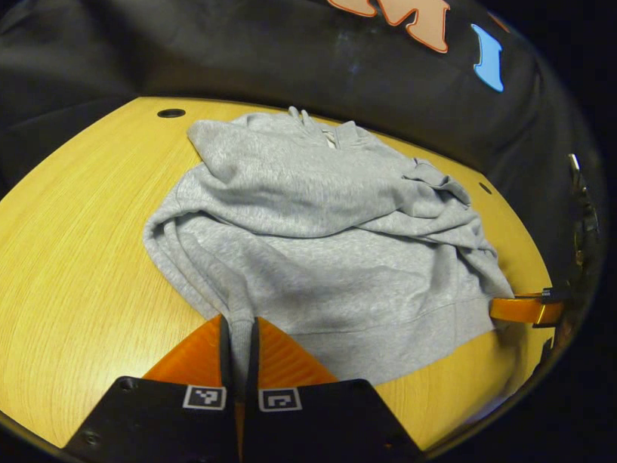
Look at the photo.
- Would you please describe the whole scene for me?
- A grey sweatshirt lies partly folded on a light wooden table, with a dark covering behind it that has some colourful letters on it. In the foreground, a gripper with orange and black fingers is holding part of the fabric. Another orange-tipped gripper is at the garment's edge on the right.
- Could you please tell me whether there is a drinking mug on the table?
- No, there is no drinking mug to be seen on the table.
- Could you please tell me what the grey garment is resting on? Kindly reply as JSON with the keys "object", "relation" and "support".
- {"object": "grey garment", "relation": "on", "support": "light wooden table"}
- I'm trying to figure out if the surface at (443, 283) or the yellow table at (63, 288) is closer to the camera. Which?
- The yellow table at (63, 288).
